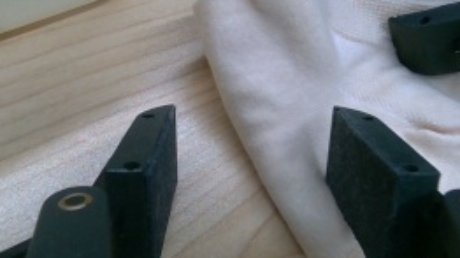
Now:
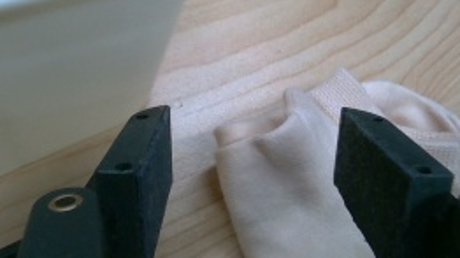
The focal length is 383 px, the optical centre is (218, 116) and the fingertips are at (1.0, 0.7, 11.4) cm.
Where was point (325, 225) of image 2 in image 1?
[315, 83]
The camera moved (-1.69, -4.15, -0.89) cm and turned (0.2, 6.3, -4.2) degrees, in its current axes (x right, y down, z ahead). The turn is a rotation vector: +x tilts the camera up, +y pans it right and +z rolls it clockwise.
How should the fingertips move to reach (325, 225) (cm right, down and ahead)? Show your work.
Match in image 1: (315, 83)
Lens distortion: small
Without the rotation = (315, 83) rotated by (-0.2, -6.3, 4.2) degrees = (273, 91)
Disparity in y = 91 − 225 = -134 px
Pixels from centre = 91 − 116 = -25 px
Depth = (focal length × move down − pixels from centre × move ahead) ÷ disparity = (383 × (-4.15) − (-25) × (-0.89)) ÷ (-134) = (-1589.45 − 22.25) ÷ (-134) = -1611.7 ÷ (-134) = 12.0 cm
Right of the camera = (x − centre x) × depth ÷ focal length = (325 − 218) × 12.0 ÷ 383 = 3.4 cm
Down from the camera = (y − centre y) × depth ÷ focal length = (225 − 116) × 12.0 ÷ 383 = 3.4 cm
Offset = (right, down, depth) − fingertips = (3.4, 3.4, 12.0) − (1.0, 0.7, 11.4) = (2.4, 2.7, 0.6) cm
Between the fingers? no
